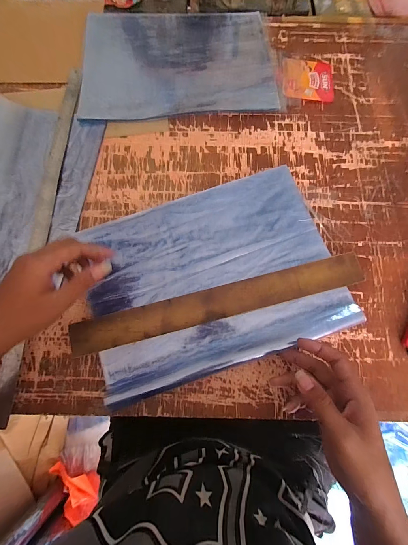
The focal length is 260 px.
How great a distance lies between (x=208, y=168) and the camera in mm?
455

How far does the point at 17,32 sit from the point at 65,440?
1.403 meters

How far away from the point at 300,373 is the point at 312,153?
1.238ft

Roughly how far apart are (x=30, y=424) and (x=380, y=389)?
130.5 cm

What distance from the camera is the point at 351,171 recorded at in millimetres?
453

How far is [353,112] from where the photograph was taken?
1.590ft

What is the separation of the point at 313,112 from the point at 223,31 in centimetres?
25.6

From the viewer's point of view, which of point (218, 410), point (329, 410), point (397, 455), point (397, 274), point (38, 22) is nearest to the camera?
point (329, 410)

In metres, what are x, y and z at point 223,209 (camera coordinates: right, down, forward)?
(0.032, -0.102, 0.419)

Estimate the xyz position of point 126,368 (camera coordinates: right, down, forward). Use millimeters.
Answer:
(-110, 135, 369)

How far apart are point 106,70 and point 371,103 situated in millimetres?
508

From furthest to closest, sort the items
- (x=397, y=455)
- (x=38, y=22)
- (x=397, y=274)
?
1. (x=397, y=455)
2. (x=38, y=22)
3. (x=397, y=274)

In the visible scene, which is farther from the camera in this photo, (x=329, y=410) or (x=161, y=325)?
(x=161, y=325)

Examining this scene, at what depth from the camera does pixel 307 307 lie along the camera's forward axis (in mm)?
386

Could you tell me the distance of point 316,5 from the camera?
58.7cm

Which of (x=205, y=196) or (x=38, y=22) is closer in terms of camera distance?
(x=205, y=196)

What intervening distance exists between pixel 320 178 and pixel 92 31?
54.2cm

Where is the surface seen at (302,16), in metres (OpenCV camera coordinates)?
(0.214, -0.557, 0.556)

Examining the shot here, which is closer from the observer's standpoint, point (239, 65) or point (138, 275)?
point (138, 275)

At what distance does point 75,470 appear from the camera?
111.5 cm

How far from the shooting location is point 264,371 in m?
0.378

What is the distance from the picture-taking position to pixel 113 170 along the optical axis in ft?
1.493

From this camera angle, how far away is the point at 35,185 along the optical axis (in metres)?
0.437
